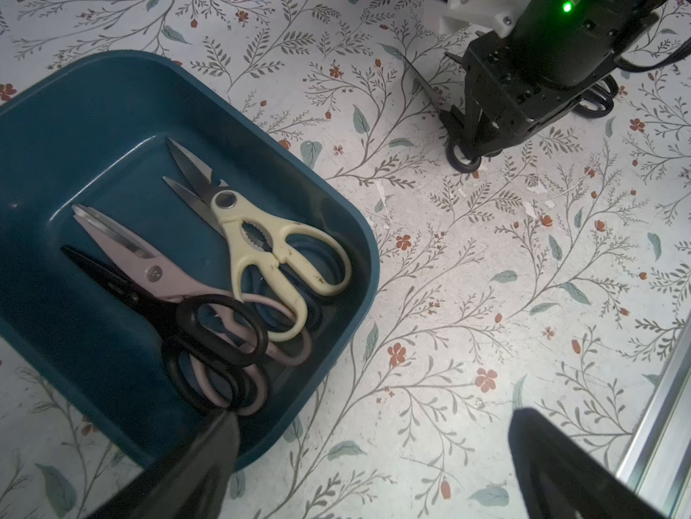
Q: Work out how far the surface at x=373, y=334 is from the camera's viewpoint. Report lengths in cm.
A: 22.8
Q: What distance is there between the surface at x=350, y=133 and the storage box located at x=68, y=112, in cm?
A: 20.4
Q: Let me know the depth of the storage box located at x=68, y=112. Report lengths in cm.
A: 21.3
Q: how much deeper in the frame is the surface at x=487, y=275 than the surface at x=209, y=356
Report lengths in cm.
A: 4.9
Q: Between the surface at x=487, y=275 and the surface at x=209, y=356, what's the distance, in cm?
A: 22.3
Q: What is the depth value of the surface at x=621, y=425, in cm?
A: 21.5
